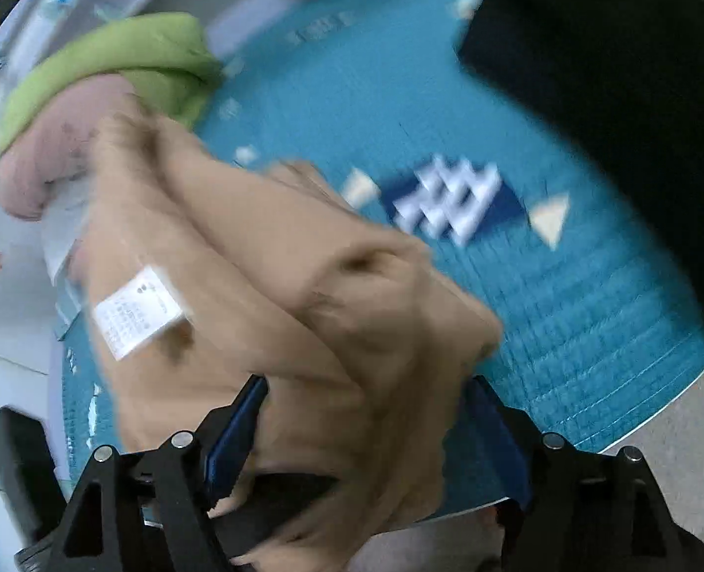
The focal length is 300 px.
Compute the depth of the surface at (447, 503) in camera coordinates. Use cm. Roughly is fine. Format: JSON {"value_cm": 12}
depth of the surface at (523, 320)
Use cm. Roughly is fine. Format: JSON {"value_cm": 13}
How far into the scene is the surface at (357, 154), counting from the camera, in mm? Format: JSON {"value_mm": 231}
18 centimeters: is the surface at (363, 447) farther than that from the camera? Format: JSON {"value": false}
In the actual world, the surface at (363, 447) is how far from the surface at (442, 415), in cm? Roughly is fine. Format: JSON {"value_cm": 4}
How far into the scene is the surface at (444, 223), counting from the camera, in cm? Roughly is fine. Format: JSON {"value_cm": 17}
